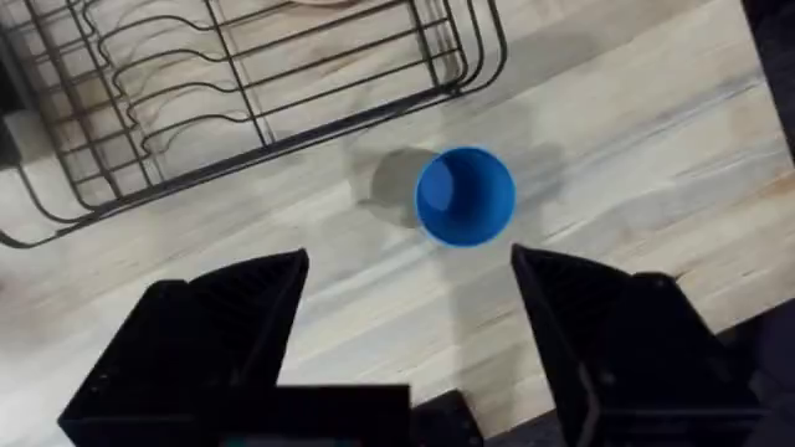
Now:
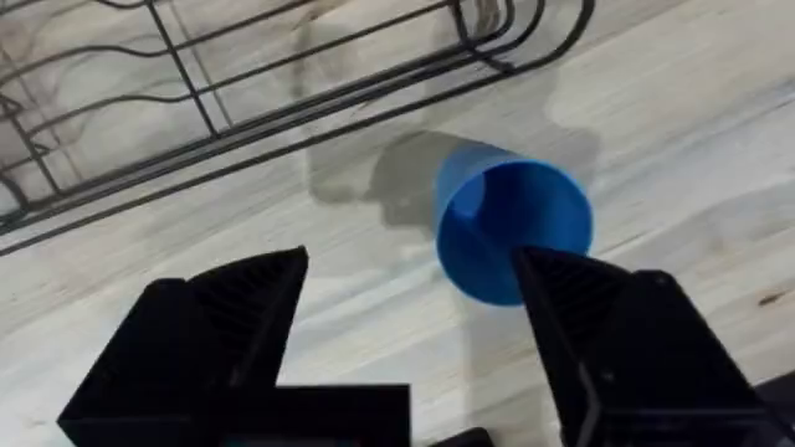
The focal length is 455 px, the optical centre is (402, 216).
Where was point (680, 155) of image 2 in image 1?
[591, 167]
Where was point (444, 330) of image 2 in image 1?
[426, 302]
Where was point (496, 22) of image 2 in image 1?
[456, 75]
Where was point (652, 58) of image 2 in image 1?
[565, 100]
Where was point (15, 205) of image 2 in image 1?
[113, 198]
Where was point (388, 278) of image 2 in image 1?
[383, 258]
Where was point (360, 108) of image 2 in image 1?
[364, 131]
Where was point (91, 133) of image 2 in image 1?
[175, 146]
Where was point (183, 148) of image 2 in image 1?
[239, 157]
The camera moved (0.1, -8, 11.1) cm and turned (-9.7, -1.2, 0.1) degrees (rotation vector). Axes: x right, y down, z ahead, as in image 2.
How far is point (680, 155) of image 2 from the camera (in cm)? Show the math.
In image 1: (591, 167)
Lens distortion: small
With the camera's turn undone = (591, 167) rotated by (9.7, 1.2, -0.1) degrees = (609, 86)
Parallax in x = 609 − 680 = -71 px
Pixels from centre = 609 − 402 = 207 px
Depth = (focal length × move right − pixels from centre × move ahead) ÷ parallax = (455 × 0.1 − 207 × 11.1) ÷ (-71) = (45.5 − 2297.7) ÷ (-71) = -2252.2 ÷ (-71) = 31.7 cm
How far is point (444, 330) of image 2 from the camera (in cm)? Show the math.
In image 1: (426, 302)
Lens distortion: small
With the camera's turn undone = (426, 302) rotated by (9.7, 1.2, -0.1) degrees = (435, 224)
Parallax in y = 224 − 330 = -106 px
Pixels from centre = 224 − 216 = 8 px
Depth = (focal length × move down − pixels from centre × move ahead) ÷ parallax = (455 × (-8) − 8 × 11.1) ÷ (-106) = (-3640 − 88.8) ÷ (-106) = -3728.8 ÷ (-106) = 35.2 cm
